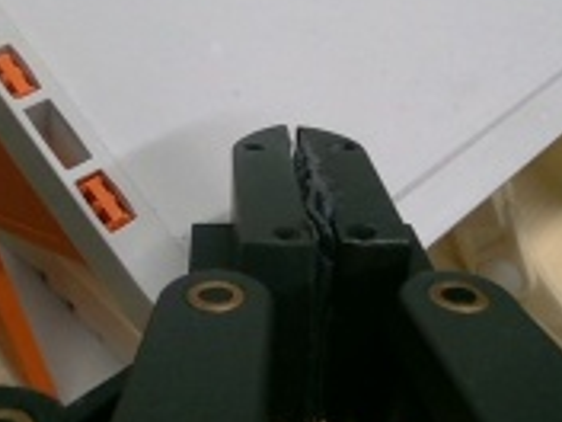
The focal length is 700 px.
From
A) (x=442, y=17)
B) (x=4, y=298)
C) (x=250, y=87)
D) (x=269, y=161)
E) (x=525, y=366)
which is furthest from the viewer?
(x=4, y=298)

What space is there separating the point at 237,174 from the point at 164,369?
0.035m

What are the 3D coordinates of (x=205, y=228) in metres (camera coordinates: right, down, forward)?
(-0.010, 0.002, 0.091)

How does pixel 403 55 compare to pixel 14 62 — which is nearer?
pixel 14 62

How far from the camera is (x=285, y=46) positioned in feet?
0.421

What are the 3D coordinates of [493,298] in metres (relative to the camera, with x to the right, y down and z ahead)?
(0.023, 0.009, 0.077)

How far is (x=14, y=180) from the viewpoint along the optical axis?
13.4cm

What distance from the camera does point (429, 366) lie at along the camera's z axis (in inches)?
2.74

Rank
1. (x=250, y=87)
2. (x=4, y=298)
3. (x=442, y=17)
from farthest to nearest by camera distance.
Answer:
(x=4, y=298), (x=442, y=17), (x=250, y=87)

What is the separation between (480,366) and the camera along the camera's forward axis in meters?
0.066

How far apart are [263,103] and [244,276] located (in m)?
0.050

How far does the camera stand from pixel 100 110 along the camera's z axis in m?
0.110

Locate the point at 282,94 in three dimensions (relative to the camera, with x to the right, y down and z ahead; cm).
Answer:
(0.0, -2.1, 12.3)

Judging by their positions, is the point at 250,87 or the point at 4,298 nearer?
the point at 250,87

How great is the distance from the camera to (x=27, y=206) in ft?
0.447

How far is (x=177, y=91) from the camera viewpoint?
4.57 inches

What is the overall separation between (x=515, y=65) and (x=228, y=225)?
0.083 metres

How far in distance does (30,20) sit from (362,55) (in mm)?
61

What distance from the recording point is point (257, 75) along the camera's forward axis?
0.123m

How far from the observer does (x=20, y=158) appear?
0.109m

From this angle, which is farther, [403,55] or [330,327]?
[403,55]

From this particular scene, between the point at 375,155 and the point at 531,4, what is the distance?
2.45 inches

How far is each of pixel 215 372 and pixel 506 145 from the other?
0.092 m
